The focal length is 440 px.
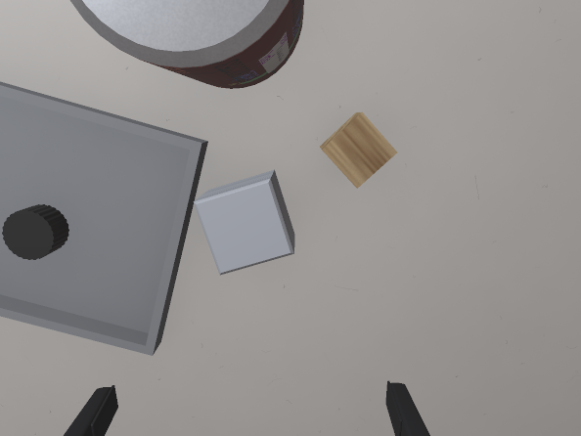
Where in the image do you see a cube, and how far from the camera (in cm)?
[245,222], 21.4 cm

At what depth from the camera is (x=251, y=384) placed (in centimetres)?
27.7

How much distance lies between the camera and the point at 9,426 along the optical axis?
288 mm

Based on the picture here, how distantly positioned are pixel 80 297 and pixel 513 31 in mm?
281

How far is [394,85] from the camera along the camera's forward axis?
0.236 metres

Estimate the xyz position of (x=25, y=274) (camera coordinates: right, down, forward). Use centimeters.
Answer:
(-15.6, 3.3, 26.0)

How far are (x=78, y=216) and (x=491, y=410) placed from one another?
27.7 centimetres

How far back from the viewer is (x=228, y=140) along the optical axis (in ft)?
0.800

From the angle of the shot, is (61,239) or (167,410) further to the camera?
(167,410)

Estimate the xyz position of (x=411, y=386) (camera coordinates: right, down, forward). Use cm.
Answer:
(7.6, 10.6, 27.5)

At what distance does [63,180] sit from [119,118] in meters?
0.053

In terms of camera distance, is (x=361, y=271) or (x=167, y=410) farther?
(x=167, y=410)

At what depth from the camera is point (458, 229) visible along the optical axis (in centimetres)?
25.2

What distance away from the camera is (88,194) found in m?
0.249

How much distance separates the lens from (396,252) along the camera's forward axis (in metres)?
0.256

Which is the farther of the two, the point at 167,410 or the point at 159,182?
the point at 167,410

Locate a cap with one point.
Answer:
(35, 232)

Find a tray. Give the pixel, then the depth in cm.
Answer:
(99,209), 25.1 cm

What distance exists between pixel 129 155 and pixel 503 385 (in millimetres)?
263

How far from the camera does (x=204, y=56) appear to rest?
0.132 metres
